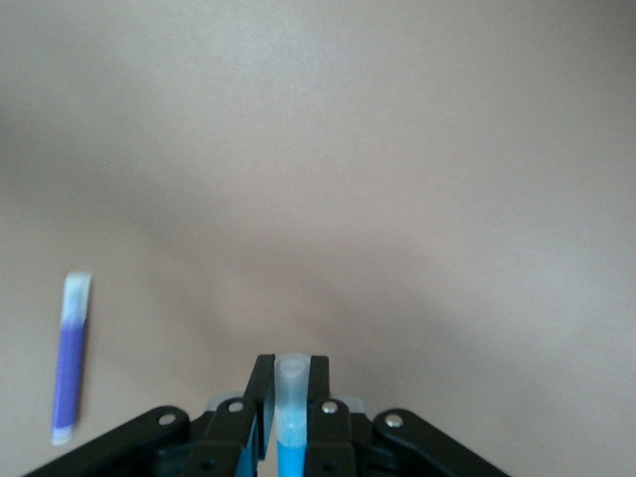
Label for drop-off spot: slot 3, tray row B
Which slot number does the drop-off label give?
The label gives slot 3.
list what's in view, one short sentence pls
Two markers, a black gripper and a plain beige-grey surface are in view.
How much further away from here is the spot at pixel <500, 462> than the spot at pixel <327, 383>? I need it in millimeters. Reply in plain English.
Roughly 168 mm farther from the camera.
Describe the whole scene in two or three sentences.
A black gripper at the bottom of the frame is holding a bright blue marker with a translucent whitish cap. Another marker, purple-blue with a whitish cap, lies on the left. The rest of the view is a plain beige-grey surface with soft shadows.
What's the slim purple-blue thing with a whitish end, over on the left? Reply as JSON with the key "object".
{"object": "marker"}
